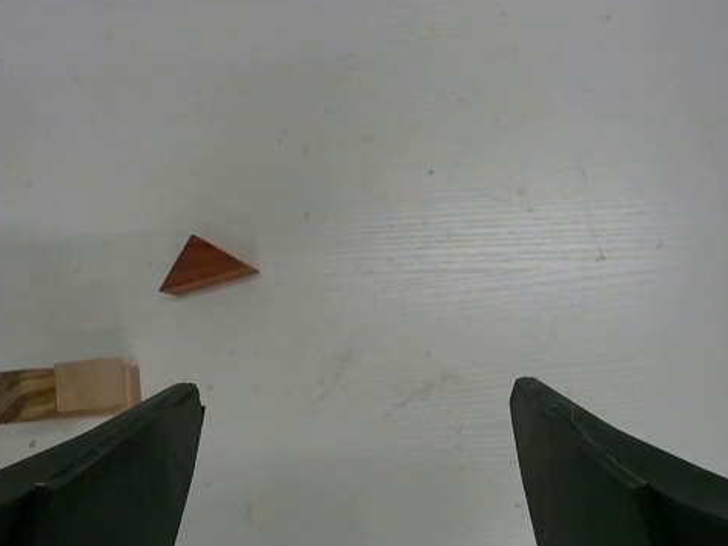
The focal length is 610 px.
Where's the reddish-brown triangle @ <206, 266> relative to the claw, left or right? left
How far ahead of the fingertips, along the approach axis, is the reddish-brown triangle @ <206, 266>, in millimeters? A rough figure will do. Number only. 183
